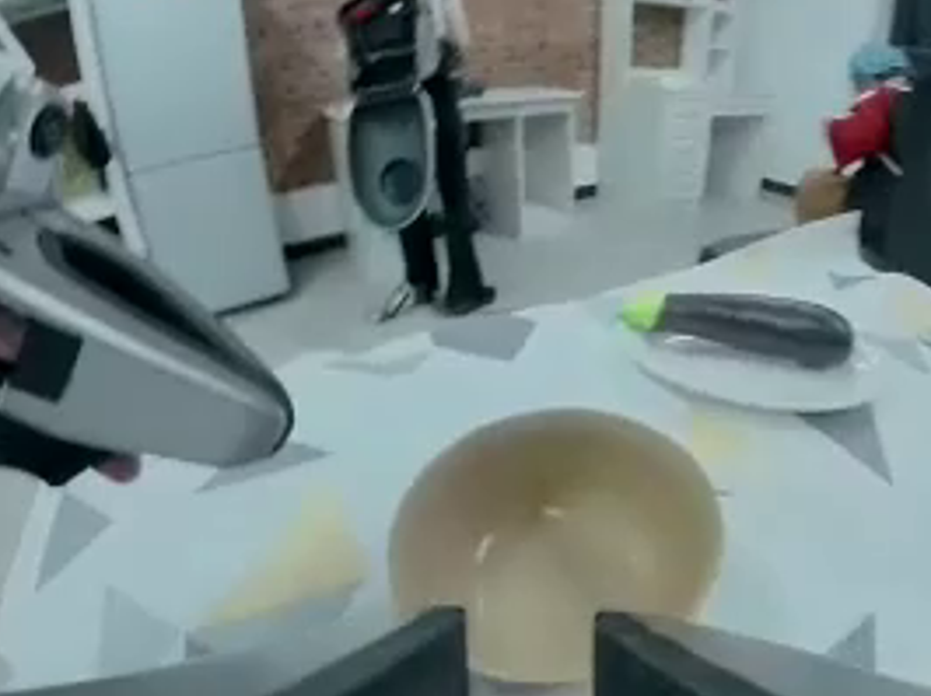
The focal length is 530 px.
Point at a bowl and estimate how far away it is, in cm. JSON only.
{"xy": [544, 519], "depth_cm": 22.4}
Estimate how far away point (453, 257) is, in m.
2.007
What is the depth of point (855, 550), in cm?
21.3
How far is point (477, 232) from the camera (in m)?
2.869
